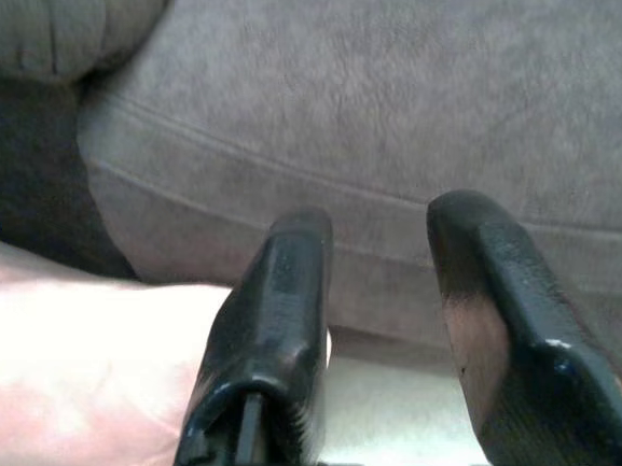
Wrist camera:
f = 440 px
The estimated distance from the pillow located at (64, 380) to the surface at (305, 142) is 8.1 in.
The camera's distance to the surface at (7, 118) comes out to 10.0 in.
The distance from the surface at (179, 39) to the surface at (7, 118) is 4.5 in.
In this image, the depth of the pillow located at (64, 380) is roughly 10.5 in.
